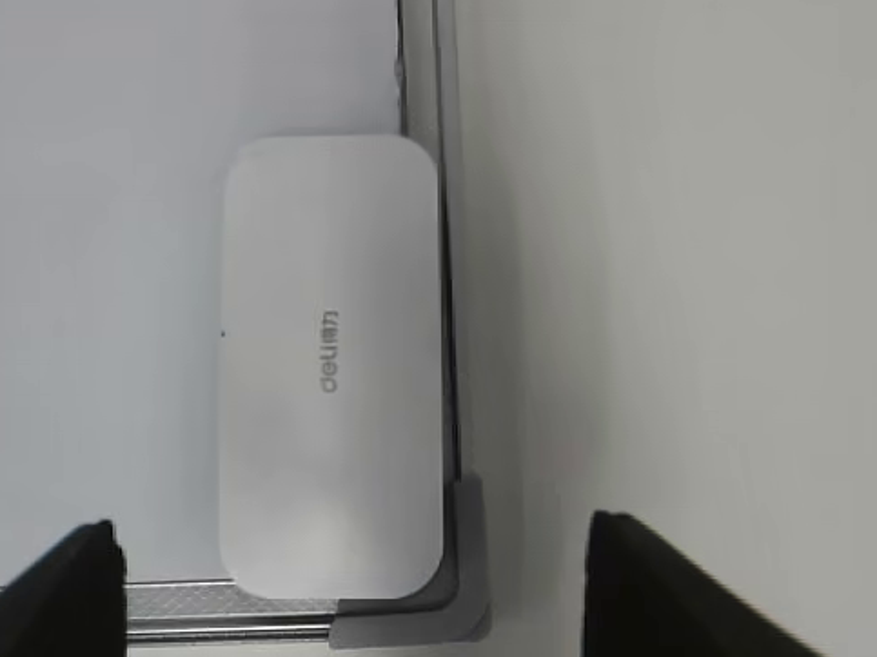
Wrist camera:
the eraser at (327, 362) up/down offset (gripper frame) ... Down by 1 inch.
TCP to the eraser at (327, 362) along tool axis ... 5 inches.
